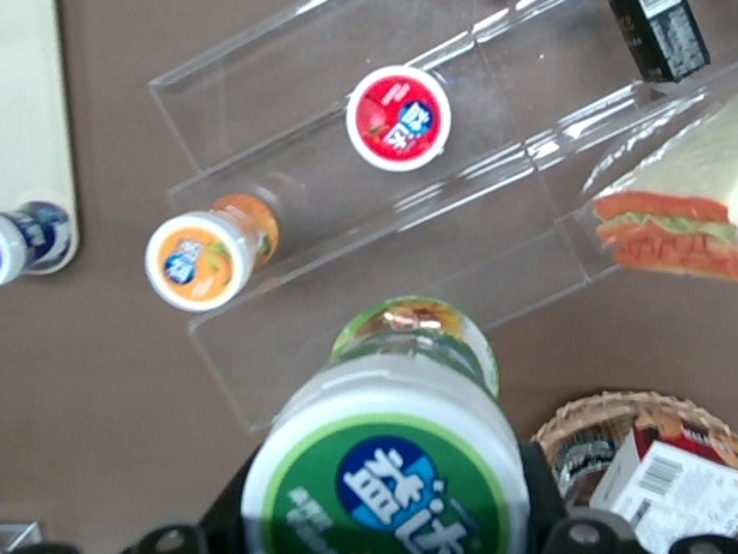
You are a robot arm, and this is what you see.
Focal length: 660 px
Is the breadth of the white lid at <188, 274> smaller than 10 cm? Yes.
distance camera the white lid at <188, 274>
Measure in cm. Around 36.9 cm.
